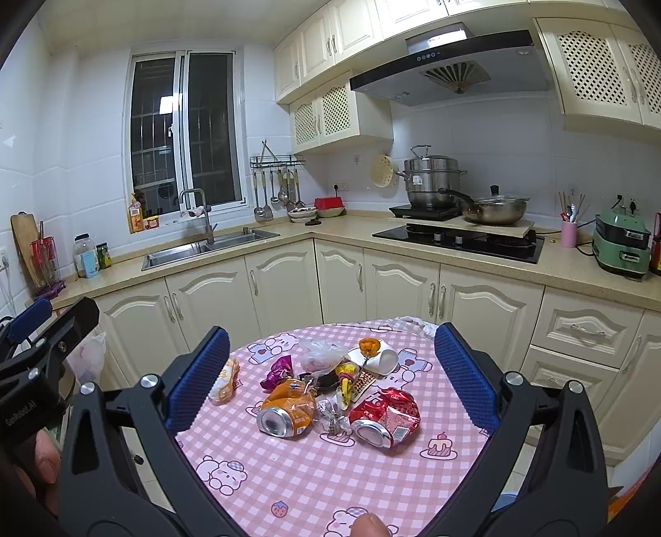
**Which is the more distant of the paper cup @ column 378, row 359 and the crushed orange can @ column 286, row 412?**
paper cup

**In this picture, how far from the camera is the purple wrapper @ column 278, row 372 in m? Just the number.**
0.437

**If you stretched a string from the purple wrapper @ column 278, row 372 straight to the crushed red can @ column 384, row 417, how long would it be in m? Just the number.**
0.216

**Compared with the snack packet @ column 225, row 380, is the crushed red can @ column 384, row 417 farther from the camera? Yes or no?**
No.

**Let me know the depth of the spot at pixel column 316, row 262. [m] Just the number.**
1.521

**Compute the depth of the spot at pixel column 306, row 461 in camera coordinates. [m] Just the number.**
0.270

